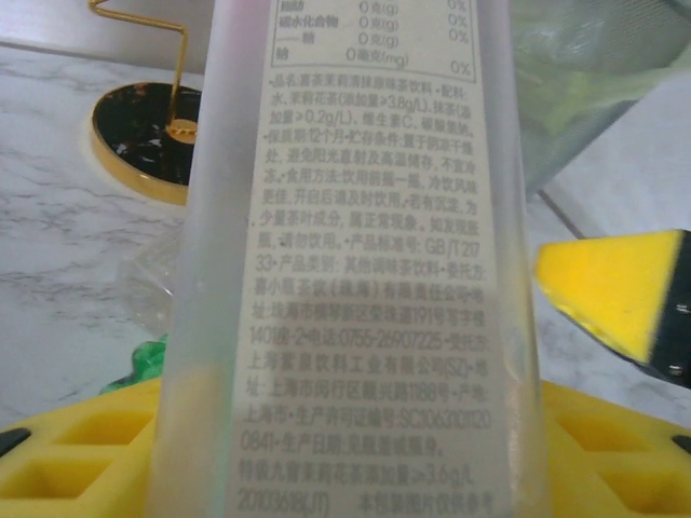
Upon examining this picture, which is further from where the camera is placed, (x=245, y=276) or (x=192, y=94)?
(x=192, y=94)

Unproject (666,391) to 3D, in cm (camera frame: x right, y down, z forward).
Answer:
(37.5, 15.6, 48.6)

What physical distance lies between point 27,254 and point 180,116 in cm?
18.8

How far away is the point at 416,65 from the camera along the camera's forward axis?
0.211 feet

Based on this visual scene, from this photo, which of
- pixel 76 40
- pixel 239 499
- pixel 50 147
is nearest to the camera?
pixel 239 499

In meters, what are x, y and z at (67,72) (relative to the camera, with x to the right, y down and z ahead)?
(-0.269, -0.179, 0.407)

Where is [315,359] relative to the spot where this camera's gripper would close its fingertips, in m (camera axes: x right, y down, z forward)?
(-0.004, -0.017, -0.043)

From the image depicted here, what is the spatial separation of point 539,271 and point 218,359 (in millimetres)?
156

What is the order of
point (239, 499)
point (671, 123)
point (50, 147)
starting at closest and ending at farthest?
point (239, 499) < point (50, 147) < point (671, 123)

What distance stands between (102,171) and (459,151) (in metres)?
0.368

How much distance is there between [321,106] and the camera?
0.060 meters

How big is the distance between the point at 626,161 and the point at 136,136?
65.0 centimetres

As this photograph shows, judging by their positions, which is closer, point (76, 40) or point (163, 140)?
point (163, 140)

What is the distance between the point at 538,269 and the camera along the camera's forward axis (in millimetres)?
175

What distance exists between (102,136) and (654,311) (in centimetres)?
39.2

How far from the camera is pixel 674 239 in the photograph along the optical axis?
6.84 inches

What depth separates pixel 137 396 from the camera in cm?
7.1

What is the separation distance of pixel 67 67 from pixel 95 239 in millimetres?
221

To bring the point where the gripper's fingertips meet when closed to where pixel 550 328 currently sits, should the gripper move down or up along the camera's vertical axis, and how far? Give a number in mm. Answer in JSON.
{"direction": "down", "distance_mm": 50}

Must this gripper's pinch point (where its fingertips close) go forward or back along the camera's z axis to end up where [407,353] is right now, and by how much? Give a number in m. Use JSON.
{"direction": "back", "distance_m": 0.043}

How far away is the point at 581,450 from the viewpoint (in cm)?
5.9

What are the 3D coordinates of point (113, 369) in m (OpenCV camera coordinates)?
(-0.142, 0.070, 0.259)

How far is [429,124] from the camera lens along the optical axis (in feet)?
0.203

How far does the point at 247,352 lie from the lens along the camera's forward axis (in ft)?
0.173

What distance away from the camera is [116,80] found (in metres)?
0.430

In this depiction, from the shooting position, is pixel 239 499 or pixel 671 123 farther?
pixel 671 123

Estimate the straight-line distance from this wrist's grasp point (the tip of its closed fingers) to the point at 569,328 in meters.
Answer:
0.470
